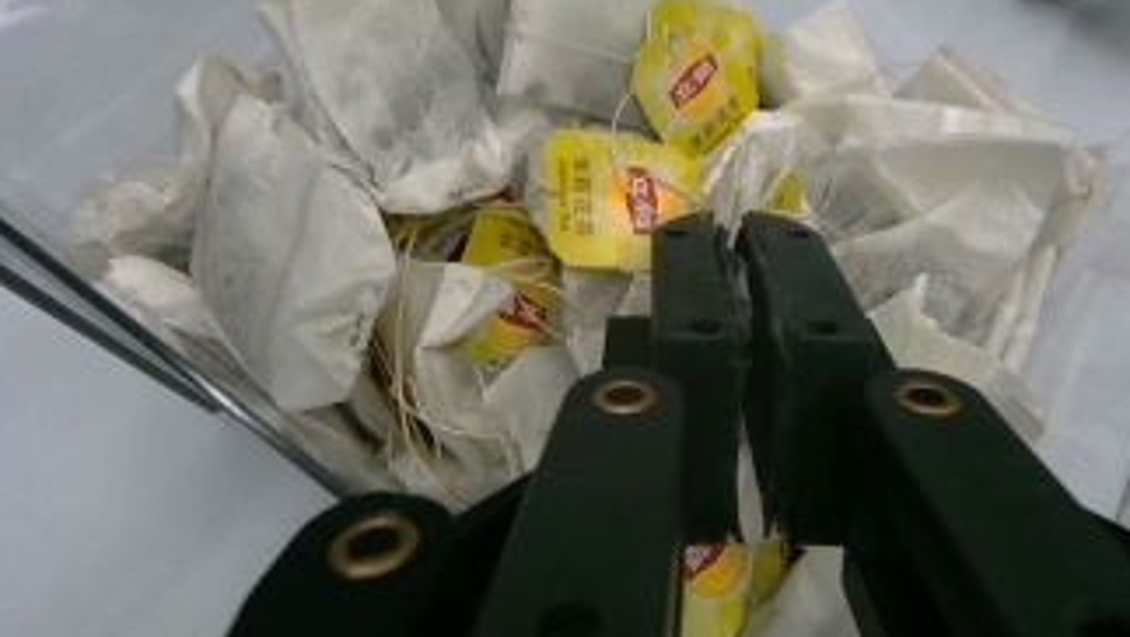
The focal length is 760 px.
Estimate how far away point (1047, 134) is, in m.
0.130
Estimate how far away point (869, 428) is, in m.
0.071
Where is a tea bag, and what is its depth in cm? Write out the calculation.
Position in the image: (292, 257)
Edges: (265, 386), (318, 150)
Size in pixels = sqrt((318 - 265)^2 + (386 - 150)^2) = 242 px
True size: about 4.0 cm
Distance = focal length * true size / size in pixels = 760 * 4.0 / 242 = 12.6 cm
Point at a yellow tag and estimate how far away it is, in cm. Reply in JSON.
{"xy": [694, 85], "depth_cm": 16.4}
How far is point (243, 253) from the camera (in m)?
0.132
